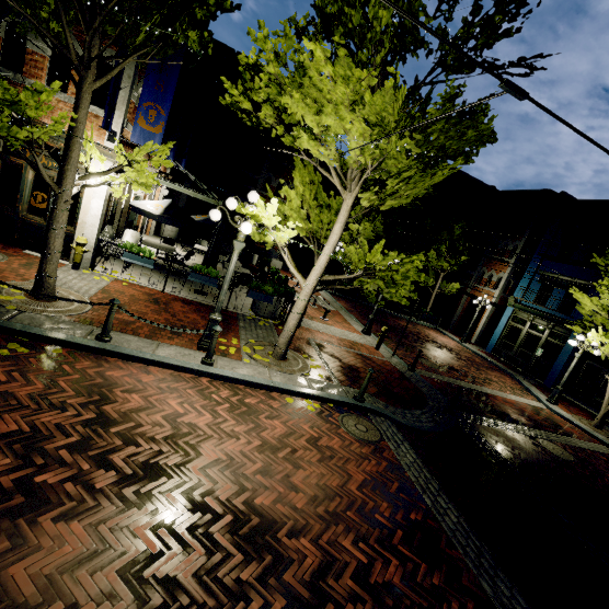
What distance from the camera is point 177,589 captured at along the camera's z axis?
3.24 meters

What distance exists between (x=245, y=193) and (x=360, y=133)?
823 inches

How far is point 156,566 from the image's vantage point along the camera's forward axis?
3367 millimetres

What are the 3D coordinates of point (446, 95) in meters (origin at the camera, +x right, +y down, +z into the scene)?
(2.39, -3.49, 5.93)

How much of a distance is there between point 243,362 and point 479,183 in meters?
33.7

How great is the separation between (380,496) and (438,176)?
623cm

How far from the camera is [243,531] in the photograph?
4.06 m

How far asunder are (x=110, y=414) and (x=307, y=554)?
339cm

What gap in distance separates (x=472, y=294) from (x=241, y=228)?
1016 inches

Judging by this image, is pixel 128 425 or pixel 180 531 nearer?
pixel 180 531

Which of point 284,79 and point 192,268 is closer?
point 284,79

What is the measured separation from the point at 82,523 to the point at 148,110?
1006 cm

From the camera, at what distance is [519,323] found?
76.2 feet

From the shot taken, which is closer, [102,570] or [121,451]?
[102,570]

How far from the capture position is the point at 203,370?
717 centimetres

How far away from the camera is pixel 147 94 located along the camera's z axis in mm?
9833

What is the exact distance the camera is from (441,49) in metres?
6.56

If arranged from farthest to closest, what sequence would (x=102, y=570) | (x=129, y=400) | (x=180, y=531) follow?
(x=129, y=400), (x=180, y=531), (x=102, y=570)

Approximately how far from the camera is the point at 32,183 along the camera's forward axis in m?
10.1

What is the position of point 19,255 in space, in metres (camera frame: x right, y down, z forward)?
(-7.71, -1.30, 9.81)

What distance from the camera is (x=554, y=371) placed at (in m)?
19.8

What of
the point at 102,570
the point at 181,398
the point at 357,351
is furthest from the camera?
the point at 357,351

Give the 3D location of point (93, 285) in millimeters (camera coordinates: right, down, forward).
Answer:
(-5614, -493, 9579)
